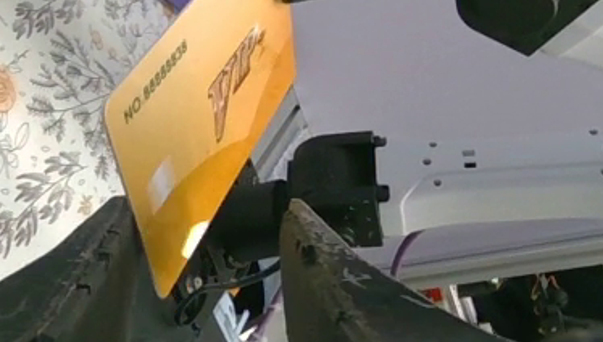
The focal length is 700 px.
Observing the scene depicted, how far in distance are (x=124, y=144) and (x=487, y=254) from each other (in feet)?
2.423

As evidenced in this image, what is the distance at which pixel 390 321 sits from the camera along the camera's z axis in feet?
0.274

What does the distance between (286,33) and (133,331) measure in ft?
1.041

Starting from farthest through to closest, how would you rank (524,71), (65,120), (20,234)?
1. (524,71)
2. (65,120)
3. (20,234)

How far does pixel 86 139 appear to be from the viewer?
1.487 ft

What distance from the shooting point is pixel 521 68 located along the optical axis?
0.795 m

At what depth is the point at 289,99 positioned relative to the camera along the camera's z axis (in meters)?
0.844

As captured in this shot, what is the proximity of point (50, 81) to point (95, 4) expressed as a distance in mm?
95

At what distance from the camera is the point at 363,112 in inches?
33.97

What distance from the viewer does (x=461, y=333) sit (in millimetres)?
81

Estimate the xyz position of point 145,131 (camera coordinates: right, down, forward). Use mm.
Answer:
(-30, -8, 130)

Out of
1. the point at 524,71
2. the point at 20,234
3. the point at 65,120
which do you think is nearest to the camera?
the point at 20,234

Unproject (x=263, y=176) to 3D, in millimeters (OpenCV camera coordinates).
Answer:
(-42, 5, 723)

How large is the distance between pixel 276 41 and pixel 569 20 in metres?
0.224

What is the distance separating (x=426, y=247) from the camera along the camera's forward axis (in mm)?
830

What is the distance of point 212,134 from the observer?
0.517 ft

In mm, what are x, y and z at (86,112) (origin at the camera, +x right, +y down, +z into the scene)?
(-148, -40, 460)

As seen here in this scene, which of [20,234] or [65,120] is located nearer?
[20,234]

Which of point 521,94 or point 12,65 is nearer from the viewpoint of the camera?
point 12,65

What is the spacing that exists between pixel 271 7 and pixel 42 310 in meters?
0.116

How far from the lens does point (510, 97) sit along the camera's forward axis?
2.658 ft

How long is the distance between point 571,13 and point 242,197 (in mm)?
293

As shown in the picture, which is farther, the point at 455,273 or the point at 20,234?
the point at 455,273
